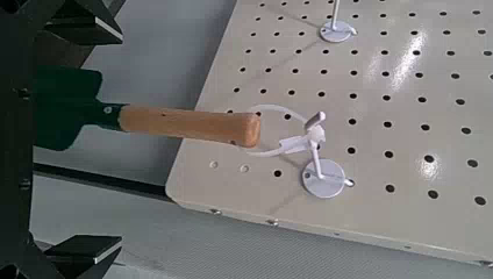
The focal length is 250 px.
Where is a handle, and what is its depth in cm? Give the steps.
Pixel: (186, 122)
Endpoints: (188, 137), (190, 110)
Size in pixels = sqrt((190 - 188)^2 + (137 - 110)^2) = 27 px
Real size ≈ 1.6 cm
Depth = focal length * real size / size in pixels = 250 * 1.6 / 27 = 14.8 cm
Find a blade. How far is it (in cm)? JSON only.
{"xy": [64, 111], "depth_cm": 16.8}
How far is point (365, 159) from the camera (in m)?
0.204
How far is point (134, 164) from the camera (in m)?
0.292
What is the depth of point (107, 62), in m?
0.395
